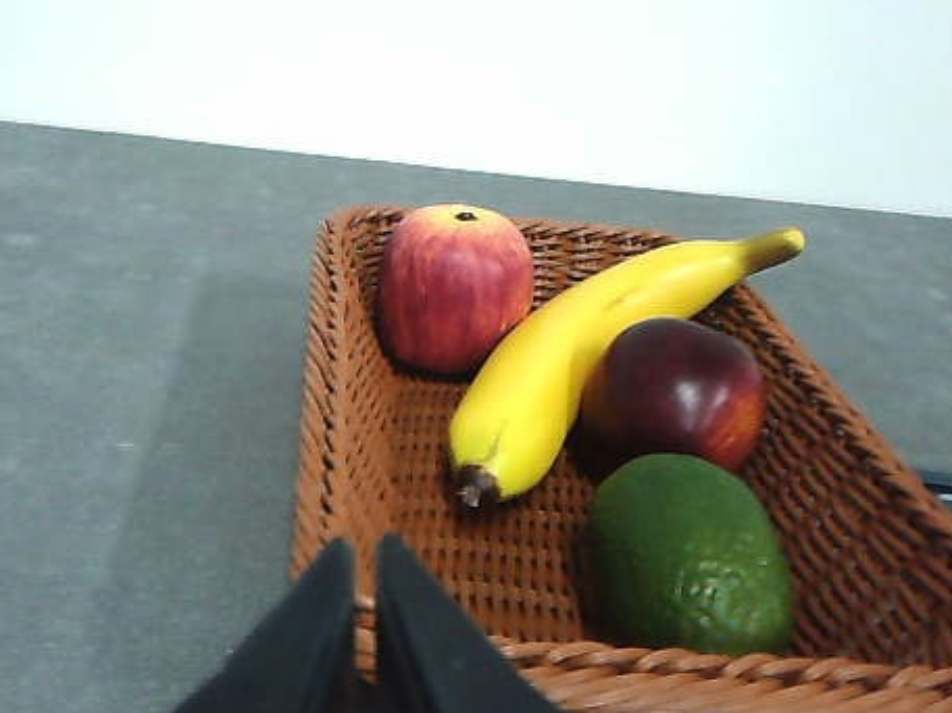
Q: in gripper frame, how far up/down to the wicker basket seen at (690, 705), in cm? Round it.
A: Down: 8 cm
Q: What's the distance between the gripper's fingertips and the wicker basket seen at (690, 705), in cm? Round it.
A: About 13 cm
